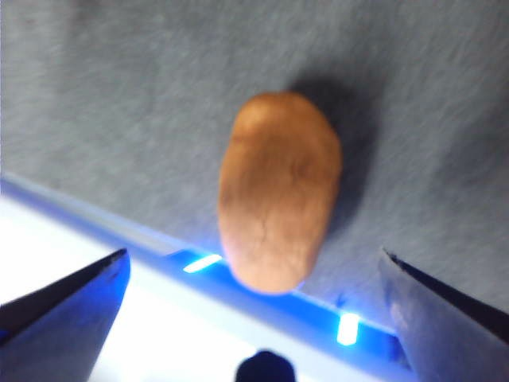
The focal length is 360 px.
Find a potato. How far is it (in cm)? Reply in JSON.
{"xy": [280, 192], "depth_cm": 15.4}
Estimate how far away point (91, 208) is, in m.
0.265
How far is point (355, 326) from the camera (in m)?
0.205
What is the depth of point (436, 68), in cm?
17.0
